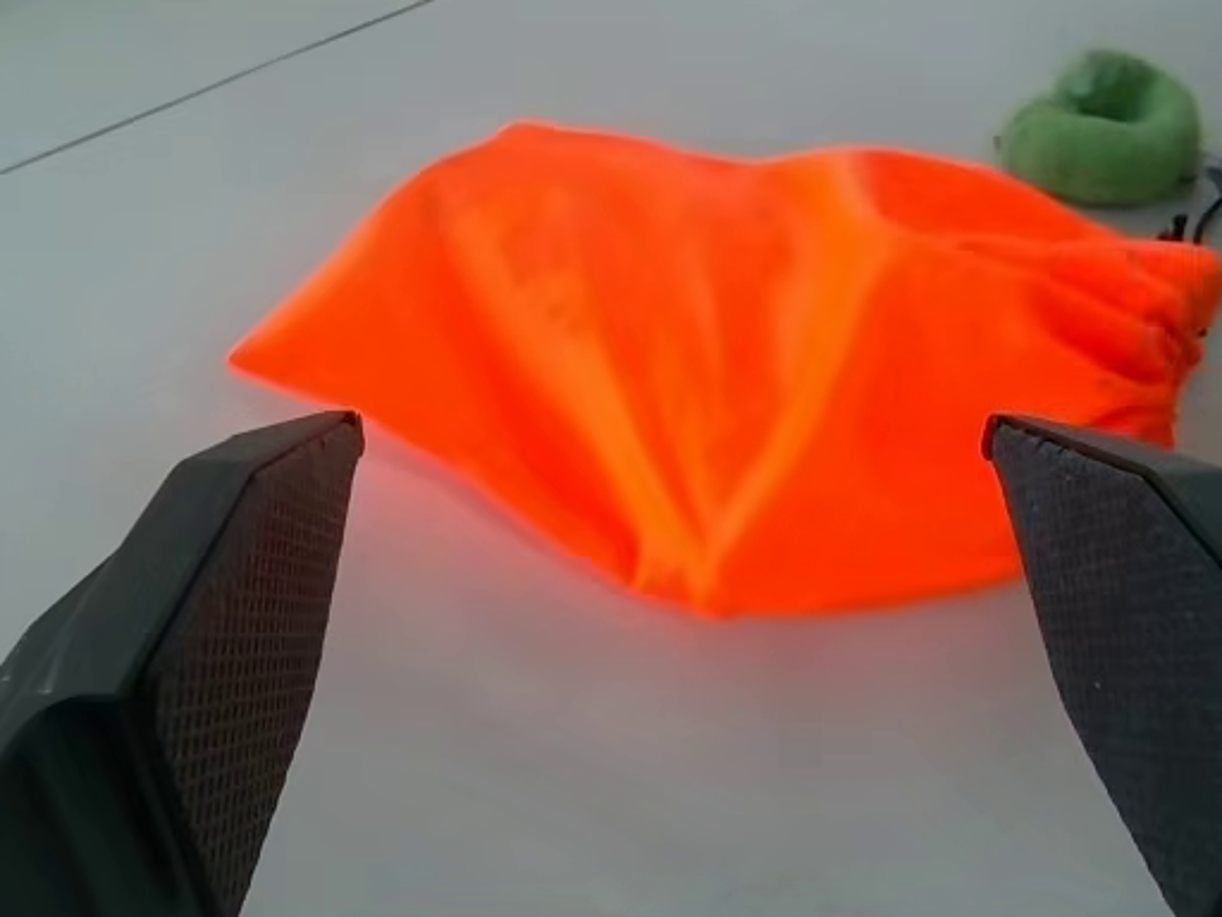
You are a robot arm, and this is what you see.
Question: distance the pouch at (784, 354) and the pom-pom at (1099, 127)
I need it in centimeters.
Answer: ~15.9 cm

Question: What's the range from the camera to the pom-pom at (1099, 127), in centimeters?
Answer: ~27.0 cm

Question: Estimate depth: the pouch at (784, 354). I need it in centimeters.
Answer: ~17.8 cm

